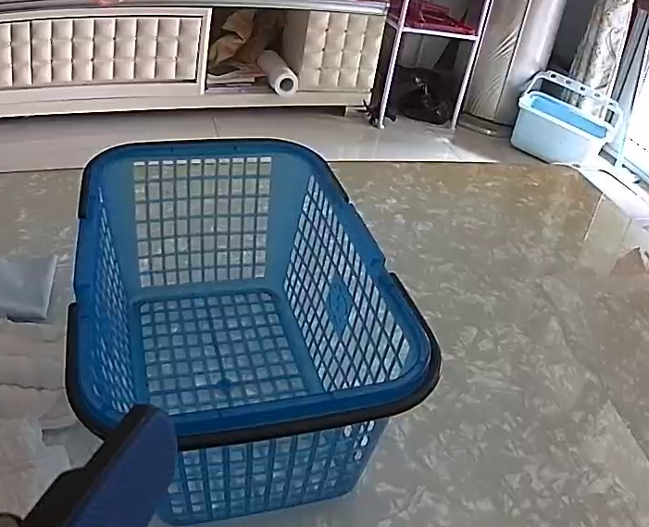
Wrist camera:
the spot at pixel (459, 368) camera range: 443 mm
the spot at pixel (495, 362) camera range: 454 mm
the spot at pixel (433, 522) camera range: 329 mm
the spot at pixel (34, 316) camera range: 424 mm
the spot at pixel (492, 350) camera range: 465 mm
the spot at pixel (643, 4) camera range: 717 mm
